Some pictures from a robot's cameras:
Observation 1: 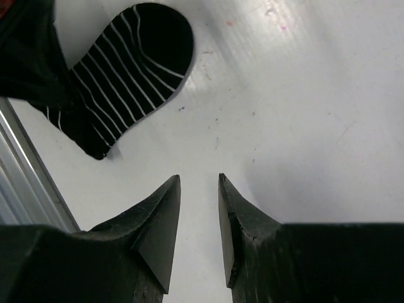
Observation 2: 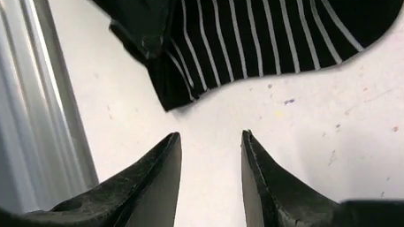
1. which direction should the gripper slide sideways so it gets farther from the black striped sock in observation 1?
Right
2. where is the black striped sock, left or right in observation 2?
Right
